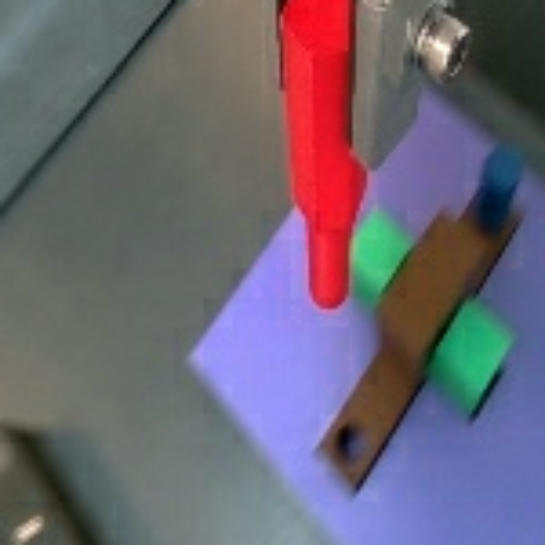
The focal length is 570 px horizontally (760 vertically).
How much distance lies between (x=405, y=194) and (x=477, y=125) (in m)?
0.113

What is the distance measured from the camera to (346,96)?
13.5cm

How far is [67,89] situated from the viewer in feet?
1.746

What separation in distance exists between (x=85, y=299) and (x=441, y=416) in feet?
0.991

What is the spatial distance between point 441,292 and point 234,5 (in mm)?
342

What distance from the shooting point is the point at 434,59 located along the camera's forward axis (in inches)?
4.26

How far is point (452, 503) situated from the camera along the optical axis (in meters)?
0.349

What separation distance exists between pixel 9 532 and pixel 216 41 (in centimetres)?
35.4

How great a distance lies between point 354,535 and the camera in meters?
0.356

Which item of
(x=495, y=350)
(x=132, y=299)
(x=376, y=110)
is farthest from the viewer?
(x=132, y=299)

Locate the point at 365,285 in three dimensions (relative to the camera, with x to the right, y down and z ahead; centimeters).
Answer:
(5.8, 0.6, 35.1)

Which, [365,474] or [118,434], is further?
[118,434]

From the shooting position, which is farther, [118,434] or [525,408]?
[118,434]

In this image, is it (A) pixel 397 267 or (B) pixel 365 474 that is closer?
(A) pixel 397 267

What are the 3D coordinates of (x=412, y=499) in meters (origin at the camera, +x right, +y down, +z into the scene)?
(0.087, 0.105, 0.354)

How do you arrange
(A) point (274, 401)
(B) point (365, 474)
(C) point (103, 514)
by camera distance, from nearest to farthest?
(B) point (365, 474), (A) point (274, 401), (C) point (103, 514)

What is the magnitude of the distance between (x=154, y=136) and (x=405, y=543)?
1.104ft

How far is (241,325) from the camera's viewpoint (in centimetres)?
40.4

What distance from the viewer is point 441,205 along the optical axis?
0.399 metres

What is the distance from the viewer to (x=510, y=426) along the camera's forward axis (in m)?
0.353

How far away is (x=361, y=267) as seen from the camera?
1.121 ft

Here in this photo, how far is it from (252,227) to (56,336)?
0.585ft

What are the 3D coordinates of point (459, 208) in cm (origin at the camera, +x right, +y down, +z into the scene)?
(13.4, -3.4, 39.6)
